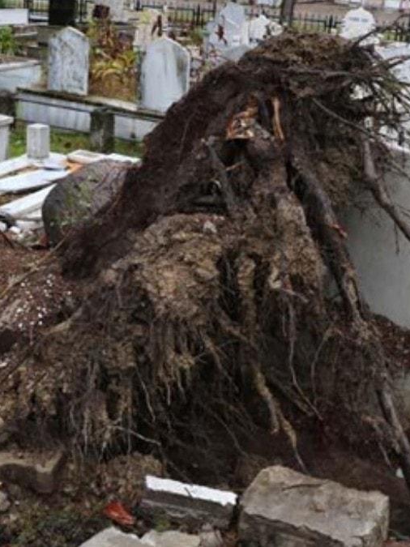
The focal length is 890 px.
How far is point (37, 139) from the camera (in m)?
9.04
